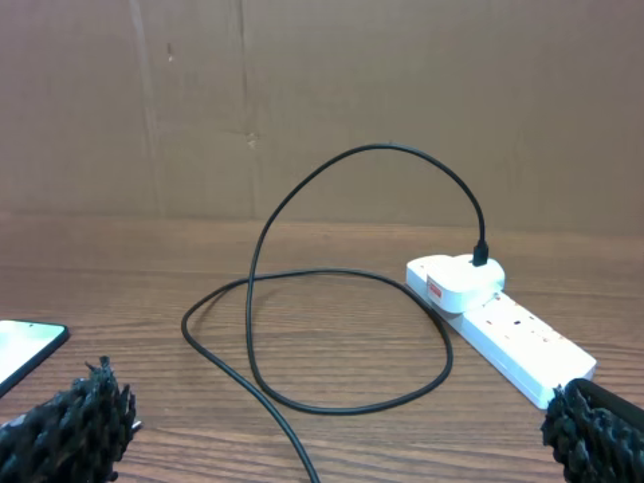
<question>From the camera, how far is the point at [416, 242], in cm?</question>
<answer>Around 57.3 centimeters</answer>
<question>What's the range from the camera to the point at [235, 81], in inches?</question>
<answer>Around 22.7 inches</answer>
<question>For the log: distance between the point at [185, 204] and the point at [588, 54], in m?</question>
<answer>Around 0.574 meters</answer>
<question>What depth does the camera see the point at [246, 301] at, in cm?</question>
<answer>Around 42.9 centimeters</answer>
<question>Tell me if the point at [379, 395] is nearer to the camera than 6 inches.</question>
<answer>No</answer>
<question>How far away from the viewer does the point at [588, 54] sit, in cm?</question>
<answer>Around 50.2 centimeters</answer>
